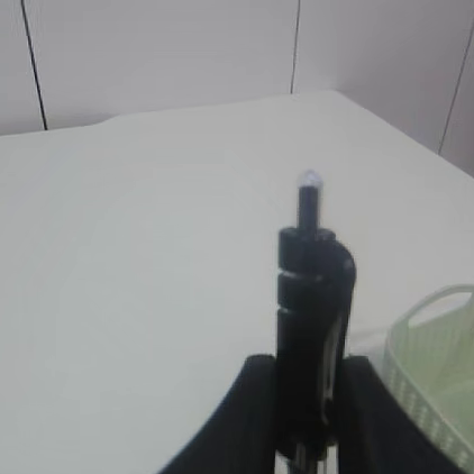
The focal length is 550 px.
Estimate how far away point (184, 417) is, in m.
0.415
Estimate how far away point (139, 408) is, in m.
0.417
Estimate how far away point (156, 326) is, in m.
0.487
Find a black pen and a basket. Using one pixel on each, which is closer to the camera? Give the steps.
Black pen: at (308, 326), depth ~ 10.8 cm
Basket: at (465, 338), depth ~ 45.1 cm
Comparison: 10.8 < 45.1
Answer: black pen
